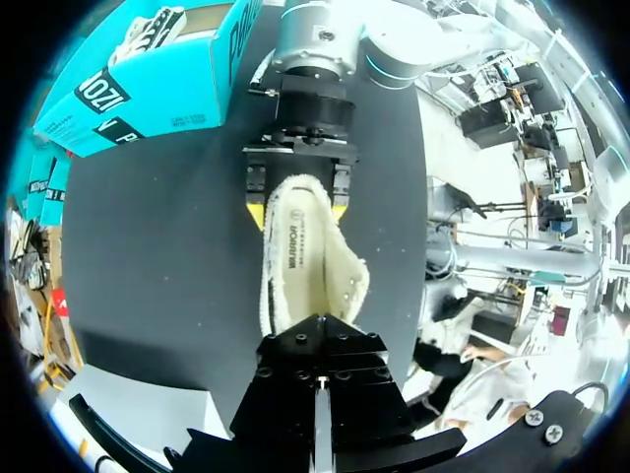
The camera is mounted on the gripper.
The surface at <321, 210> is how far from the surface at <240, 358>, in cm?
about 23.1 cm
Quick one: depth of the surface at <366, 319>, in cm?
about 31.7 cm
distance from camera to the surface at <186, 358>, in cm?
about 21.6 cm
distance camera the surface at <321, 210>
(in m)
about 0.240 m
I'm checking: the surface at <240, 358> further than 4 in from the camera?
yes
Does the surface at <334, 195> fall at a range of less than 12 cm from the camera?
no
